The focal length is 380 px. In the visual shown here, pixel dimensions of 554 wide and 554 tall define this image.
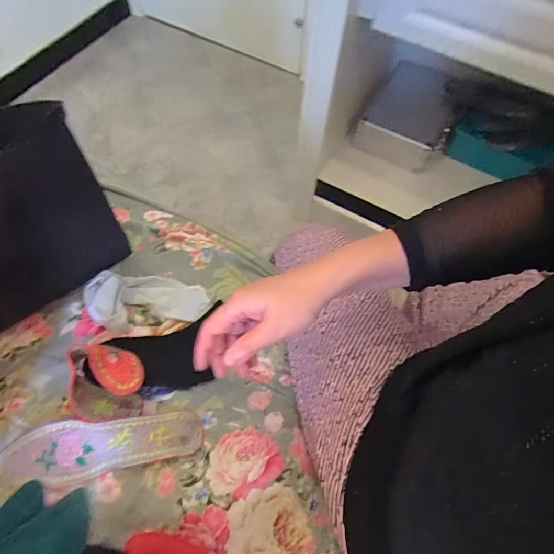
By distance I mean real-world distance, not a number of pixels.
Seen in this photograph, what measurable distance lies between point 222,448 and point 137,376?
0.453 feet

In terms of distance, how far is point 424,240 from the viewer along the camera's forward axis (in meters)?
0.356

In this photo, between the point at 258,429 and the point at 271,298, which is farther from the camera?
the point at 258,429

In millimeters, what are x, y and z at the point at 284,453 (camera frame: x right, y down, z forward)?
(10, 228, 480)

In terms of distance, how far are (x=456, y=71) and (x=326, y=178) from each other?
0.433 m

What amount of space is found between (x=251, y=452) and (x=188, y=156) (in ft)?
3.670

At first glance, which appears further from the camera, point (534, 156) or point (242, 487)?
point (534, 156)

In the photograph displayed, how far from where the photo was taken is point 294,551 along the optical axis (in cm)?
42.3

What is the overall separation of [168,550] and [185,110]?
1.513 m

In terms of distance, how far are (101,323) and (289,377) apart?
273 mm

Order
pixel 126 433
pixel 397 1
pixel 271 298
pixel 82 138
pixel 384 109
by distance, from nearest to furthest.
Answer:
pixel 271 298, pixel 126 433, pixel 397 1, pixel 384 109, pixel 82 138

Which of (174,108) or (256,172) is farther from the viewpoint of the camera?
(174,108)

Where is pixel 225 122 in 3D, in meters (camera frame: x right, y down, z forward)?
(-0.186, -0.553, 1.396)

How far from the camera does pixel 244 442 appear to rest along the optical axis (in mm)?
470

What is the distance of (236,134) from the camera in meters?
1.391

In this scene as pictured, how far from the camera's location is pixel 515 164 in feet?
3.685

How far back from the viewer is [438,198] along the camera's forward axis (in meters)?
1.192

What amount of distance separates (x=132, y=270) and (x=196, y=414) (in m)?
0.236

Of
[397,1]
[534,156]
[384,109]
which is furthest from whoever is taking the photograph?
[384,109]

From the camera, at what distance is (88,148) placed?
1412 mm

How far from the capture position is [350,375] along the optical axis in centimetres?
44.2

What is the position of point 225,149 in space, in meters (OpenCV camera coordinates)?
(-0.185, -0.449, 1.367)

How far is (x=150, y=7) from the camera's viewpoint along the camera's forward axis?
6.550ft
